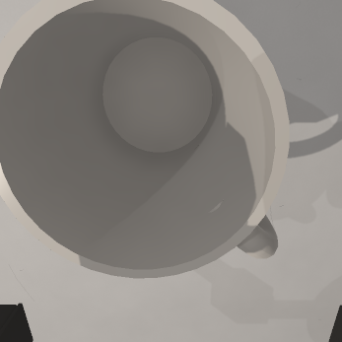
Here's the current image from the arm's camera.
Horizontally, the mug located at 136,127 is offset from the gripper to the left.
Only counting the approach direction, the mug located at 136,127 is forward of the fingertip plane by 0.10 m.
